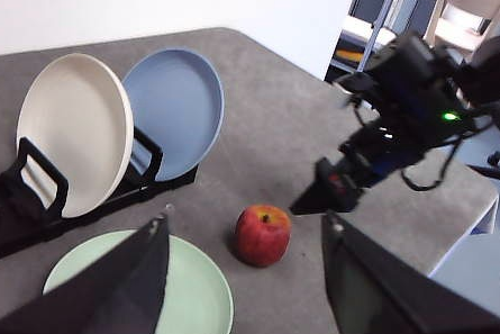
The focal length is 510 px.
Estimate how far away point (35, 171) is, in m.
0.665
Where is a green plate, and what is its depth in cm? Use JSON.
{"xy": [199, 317], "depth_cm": 56.8}
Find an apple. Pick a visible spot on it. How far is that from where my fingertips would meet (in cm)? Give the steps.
Where the fingertips would meet: pixel (246, 229), depth ≈ 13.3 cm
Apple: pixel (263, 235), depth ≈ 62.7 cm
Ahead = object depth - fingertip depth = 62.7 - 13.3 = 49.4 cm
Right of the fingertips ≈ 2.1 cm
Down from the fingertips ≈ 10.7 cm
Straight-line distance = √(ahead² + right² + down²) = √(49.4² + 2.1² + 10.7²) = 50.6 cm
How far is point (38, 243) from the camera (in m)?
0.602
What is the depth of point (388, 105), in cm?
54.0
